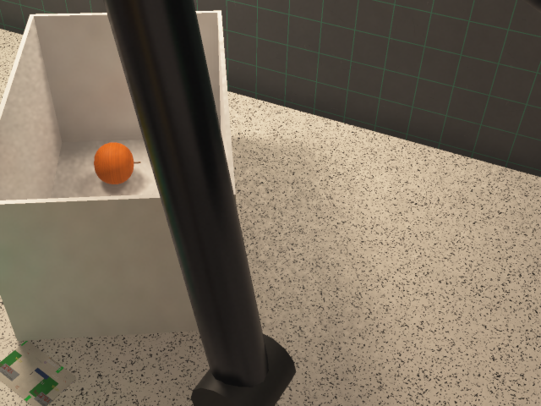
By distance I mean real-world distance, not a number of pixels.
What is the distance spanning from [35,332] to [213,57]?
45.6cm

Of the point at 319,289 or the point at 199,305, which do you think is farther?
the point at 319,289

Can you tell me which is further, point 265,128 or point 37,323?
point 265,128

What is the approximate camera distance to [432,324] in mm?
860

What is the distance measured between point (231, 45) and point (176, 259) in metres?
0.546

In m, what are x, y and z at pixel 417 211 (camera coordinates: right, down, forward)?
(0.211, 0.012, 1.007)

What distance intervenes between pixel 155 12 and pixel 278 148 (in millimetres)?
749

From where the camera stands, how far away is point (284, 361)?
1.881ft

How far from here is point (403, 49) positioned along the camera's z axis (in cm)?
106.2

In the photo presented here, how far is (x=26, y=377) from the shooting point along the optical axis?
2.590 ft

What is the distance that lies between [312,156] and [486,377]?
0.437 m

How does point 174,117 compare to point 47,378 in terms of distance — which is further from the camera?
point 47,378

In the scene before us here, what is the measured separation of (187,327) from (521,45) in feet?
1.979

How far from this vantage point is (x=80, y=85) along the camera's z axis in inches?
40.53

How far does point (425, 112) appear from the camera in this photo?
3.663 ft

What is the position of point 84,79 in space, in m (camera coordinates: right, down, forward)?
(-0.272, -0.180, 1.023)

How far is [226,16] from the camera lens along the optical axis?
1156 mm

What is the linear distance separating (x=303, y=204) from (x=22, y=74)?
416 mm

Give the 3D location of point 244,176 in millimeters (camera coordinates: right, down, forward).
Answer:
(-39, -40, 1053)

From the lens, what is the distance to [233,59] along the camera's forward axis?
1.206m

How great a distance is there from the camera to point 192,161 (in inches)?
16.36

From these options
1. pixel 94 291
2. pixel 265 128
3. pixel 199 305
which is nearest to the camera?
pixel 199 305

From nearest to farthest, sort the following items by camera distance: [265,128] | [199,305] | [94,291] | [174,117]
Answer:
[174,117] < [199,305] < [94,291] < [265,128]
